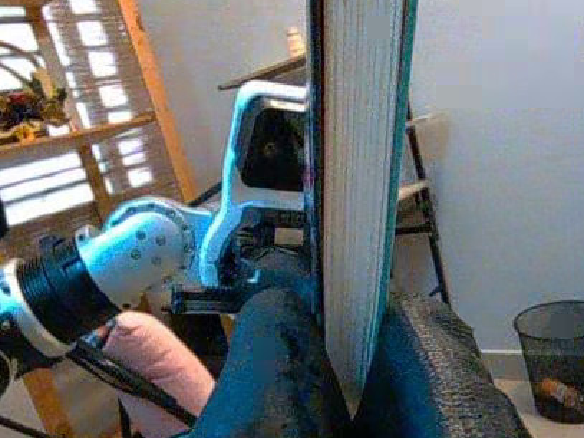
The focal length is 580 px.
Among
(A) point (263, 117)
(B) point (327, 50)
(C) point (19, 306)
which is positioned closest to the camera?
(B) point (327, 50)

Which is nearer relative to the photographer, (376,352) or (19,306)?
(376,352)

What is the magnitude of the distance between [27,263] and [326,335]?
31.7 cm

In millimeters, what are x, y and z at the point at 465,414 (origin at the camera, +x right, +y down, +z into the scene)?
(18, 21, 60)

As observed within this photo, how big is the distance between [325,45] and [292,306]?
0.034m

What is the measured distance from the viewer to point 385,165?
66 mm

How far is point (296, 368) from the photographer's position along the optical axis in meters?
0.066

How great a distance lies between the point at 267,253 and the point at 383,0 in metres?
0.185

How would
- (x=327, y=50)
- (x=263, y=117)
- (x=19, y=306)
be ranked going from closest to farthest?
1. (x=327, y=50)
2. (x=263, y=117)
3. (x=19, y=306)

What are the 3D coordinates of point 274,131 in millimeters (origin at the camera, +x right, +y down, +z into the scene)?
(-8, -38, 256)

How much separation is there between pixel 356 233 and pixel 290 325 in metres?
0.015

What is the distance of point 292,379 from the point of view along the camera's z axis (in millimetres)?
64

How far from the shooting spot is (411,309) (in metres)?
0.078

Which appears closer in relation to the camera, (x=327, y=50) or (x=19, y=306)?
(x=327, y=50)

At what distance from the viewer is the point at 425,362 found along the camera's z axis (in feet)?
0.222

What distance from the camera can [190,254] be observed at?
33.8cm

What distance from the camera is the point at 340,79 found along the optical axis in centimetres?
6.4

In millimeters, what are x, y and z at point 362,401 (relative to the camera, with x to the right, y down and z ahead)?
(9, 23, 73)

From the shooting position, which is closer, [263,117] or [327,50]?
[327,50]

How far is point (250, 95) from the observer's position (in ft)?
0.827

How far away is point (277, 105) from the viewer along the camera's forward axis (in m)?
0.253

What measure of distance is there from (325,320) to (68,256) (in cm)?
29.8
